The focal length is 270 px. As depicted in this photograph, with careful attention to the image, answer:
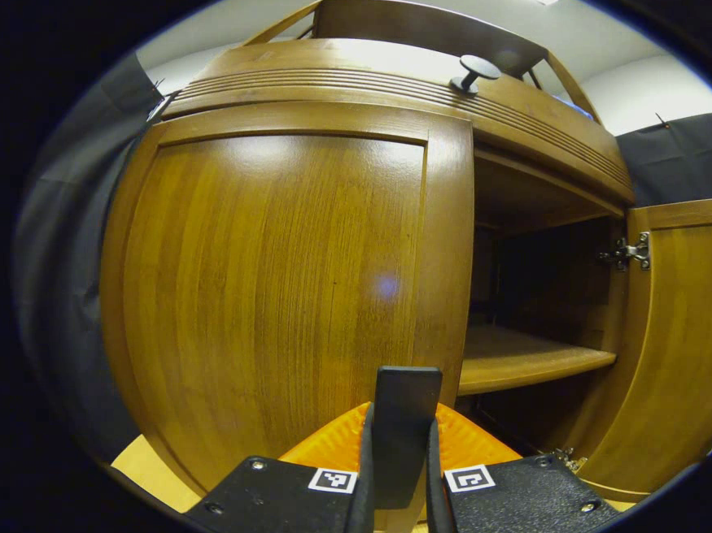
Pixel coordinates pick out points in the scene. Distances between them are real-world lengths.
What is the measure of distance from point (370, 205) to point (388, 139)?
5.3 cm

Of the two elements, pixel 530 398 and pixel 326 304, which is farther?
pixel 530 398

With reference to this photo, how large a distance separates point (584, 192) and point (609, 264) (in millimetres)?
133

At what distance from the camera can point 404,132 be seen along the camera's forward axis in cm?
14.4

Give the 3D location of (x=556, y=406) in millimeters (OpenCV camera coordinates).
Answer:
(300, 249, 255)

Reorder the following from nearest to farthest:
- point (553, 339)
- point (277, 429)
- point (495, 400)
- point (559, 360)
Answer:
point (277, 429)
point (559, 360)
point (553, 339)
point (495, 400)

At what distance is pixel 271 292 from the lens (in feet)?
0.475

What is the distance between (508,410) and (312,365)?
1.479 ft

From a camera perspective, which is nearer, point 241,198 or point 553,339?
point 241,198

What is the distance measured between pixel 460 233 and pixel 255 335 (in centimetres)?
14.2

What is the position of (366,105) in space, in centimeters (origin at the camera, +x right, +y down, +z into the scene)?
(0.2, -12.1, 14.1)

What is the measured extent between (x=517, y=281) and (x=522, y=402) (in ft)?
0.864

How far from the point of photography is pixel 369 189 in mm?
149

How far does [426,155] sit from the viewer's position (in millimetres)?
147

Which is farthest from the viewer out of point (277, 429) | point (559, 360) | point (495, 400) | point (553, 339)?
point (495, 400)

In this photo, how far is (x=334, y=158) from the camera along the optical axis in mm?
147

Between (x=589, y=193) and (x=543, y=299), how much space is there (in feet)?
0.761

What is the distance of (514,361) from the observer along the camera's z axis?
207 mm

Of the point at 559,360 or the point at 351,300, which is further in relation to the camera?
the point at 559,360

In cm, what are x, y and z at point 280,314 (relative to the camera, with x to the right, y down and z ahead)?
(-4.5, 3.1, 14.5)

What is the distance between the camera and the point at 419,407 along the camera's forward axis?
0.106m

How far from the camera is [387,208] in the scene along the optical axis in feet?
0.488

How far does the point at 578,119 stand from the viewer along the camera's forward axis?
180mm
